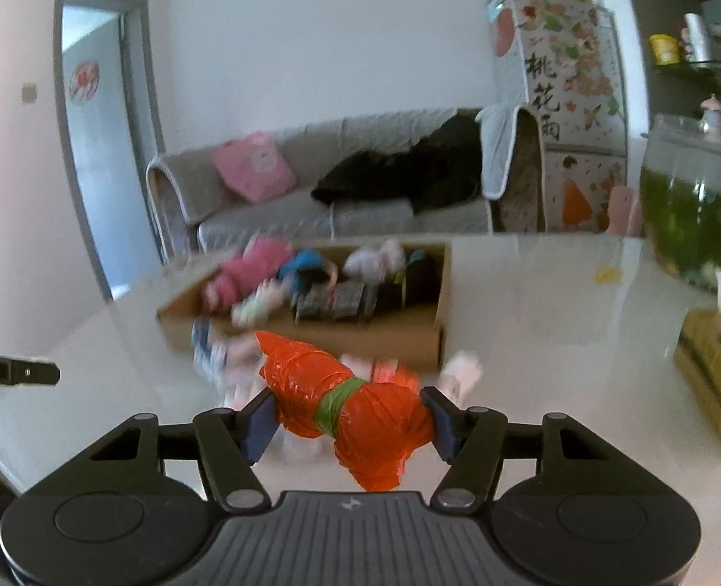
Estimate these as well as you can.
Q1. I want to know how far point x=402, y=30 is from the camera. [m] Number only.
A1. 1.505

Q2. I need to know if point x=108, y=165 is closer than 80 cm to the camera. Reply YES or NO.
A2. NO

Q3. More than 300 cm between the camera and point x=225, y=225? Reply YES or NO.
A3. NO

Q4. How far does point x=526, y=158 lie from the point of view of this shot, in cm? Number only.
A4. 109.2

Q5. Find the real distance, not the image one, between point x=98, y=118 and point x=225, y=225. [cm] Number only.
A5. 148.5

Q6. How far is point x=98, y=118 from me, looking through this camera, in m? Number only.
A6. 1.673

